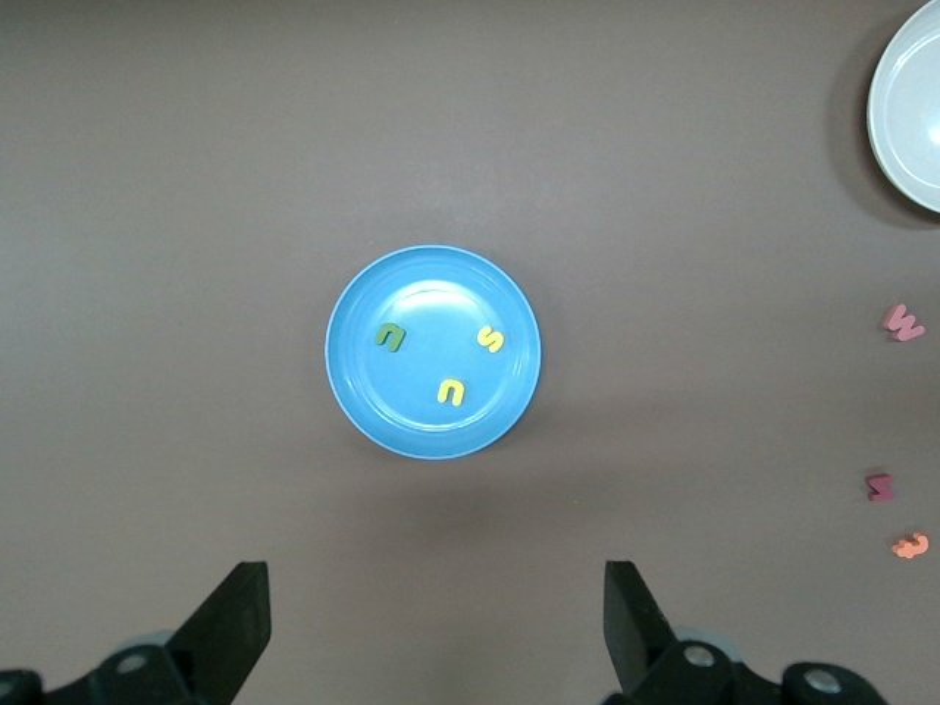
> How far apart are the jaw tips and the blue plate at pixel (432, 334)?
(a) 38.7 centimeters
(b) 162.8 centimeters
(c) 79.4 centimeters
(a) 38.7 centimeters
